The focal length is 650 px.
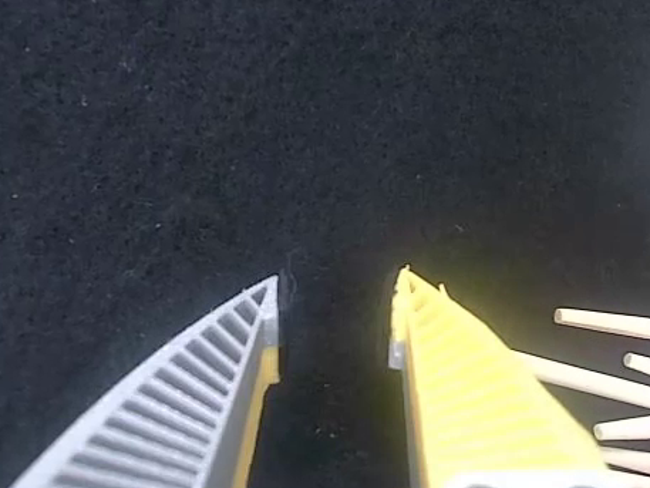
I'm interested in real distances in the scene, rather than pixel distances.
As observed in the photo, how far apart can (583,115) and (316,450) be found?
11.3 centimetres

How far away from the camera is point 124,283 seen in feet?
0.49

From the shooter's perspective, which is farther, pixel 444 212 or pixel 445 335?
pixel 444 212

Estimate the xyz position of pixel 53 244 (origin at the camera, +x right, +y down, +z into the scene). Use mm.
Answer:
(-61, 0, 149)

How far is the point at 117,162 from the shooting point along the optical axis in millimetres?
153

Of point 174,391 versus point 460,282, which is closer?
point 174,391

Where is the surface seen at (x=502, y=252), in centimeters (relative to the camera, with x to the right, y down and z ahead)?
(4.6, 0.2, 16.6)

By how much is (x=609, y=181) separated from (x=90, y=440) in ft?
0.47

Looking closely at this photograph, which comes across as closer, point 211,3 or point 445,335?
point 445,335

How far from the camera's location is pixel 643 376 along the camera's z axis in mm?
168

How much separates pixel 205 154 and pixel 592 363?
111 mm

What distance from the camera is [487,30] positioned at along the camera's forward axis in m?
0.17

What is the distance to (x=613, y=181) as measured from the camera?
173 mm

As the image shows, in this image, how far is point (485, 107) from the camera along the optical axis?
0.557 feet

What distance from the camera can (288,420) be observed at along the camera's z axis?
0.15 metres

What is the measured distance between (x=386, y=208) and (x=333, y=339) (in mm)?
35

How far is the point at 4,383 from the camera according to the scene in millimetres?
145

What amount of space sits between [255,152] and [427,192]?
45 millimetres

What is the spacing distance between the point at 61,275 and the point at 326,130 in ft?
0.23

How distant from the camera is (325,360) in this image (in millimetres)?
156

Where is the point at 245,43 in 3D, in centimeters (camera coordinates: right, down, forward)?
(-2.0, -5.1, 16.1)
